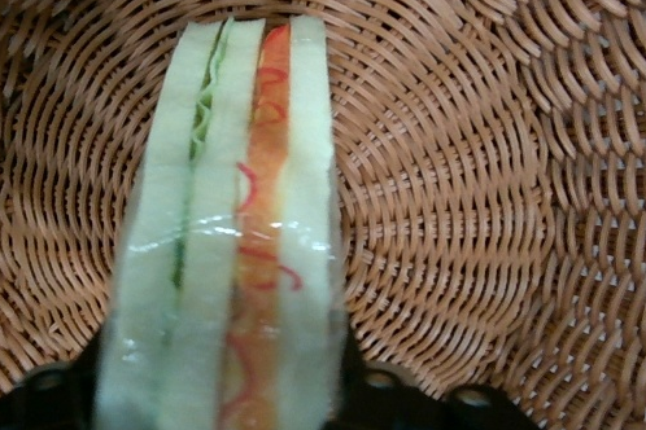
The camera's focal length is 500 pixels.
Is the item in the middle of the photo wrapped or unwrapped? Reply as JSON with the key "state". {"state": "wrapped"}
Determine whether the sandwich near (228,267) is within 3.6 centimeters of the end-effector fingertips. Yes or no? No.
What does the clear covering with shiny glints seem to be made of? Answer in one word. Plastic
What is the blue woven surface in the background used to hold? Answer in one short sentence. The woven surface is brown, not blue, and a sandwich is in front of it.
